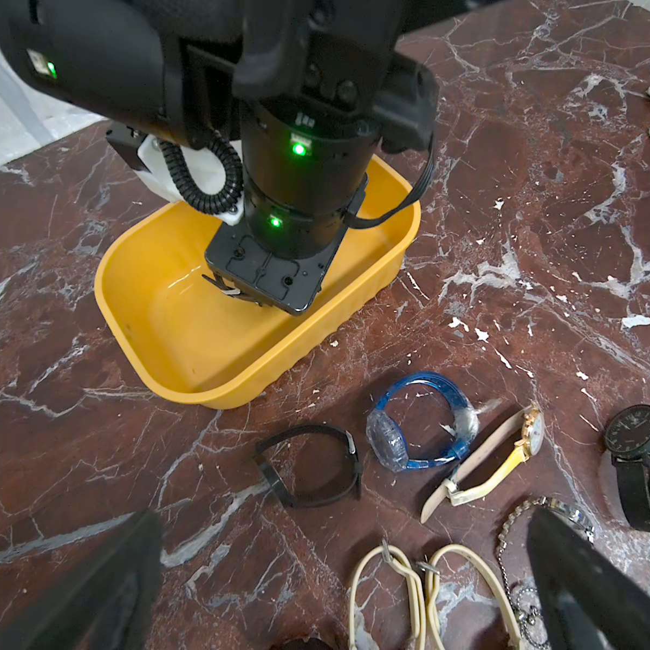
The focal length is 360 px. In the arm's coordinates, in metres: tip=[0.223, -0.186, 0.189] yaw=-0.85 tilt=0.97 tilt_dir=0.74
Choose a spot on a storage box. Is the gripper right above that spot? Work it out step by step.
Storage box: pixel (218, 397)
Spot straight below the gripper: (354, 533)
Gap right in the image: about -0.086 m
Gap up in the image: about 0.072 m
Image right, in the arm's axes = (cos(yaw), sin(yaw)) = (cos(-0.85), sin(-0.85)) = (0.660, -0.751)
Image up, in the arm's axes = (-sin(yaw), cos(yaw)) = (0.751, 0.660)
Move = gap right * image right + gap up * image up = -0.086 * (0.660, -0.751) + 0.072 * (0.751, 0.660) = (-0.003, 0.112) m
Target = tip + move = (0.223, -0.186) + (-0.003, 0.112) = (0.220, -0.074) m
Length of the move = sqrt((-0.003)^2 + 0.112^2) = 0.112 m
Lined up (within 0.02 m)? 0.112 >= 0.02, so no
